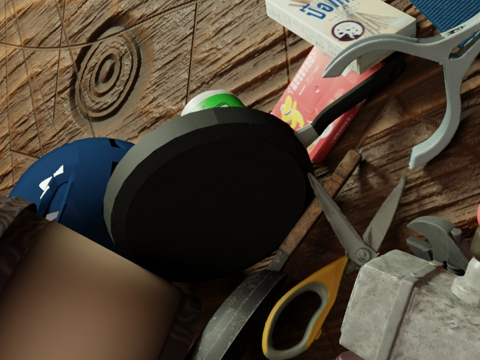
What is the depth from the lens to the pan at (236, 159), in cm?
63.7
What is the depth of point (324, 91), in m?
0.674
